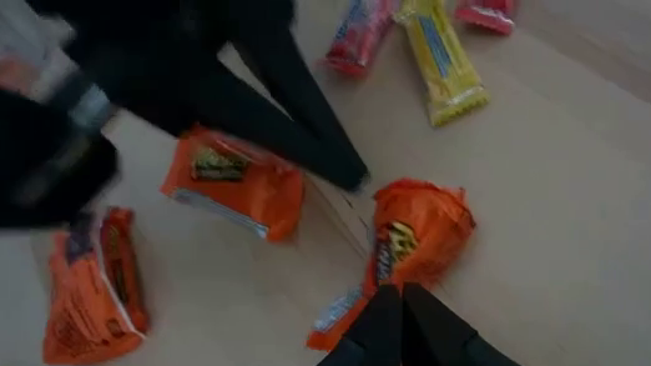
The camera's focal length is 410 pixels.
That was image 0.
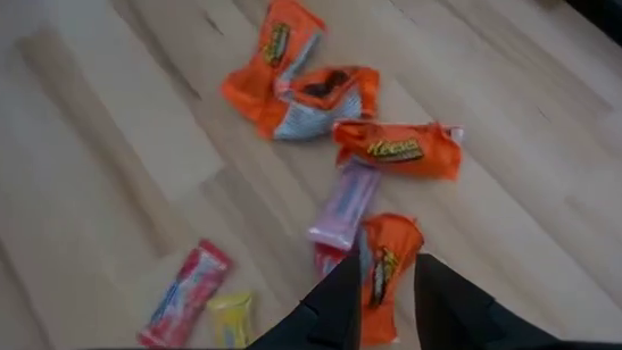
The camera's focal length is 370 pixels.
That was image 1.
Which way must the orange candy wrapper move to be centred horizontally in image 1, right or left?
Left

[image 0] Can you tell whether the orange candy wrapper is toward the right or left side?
Left

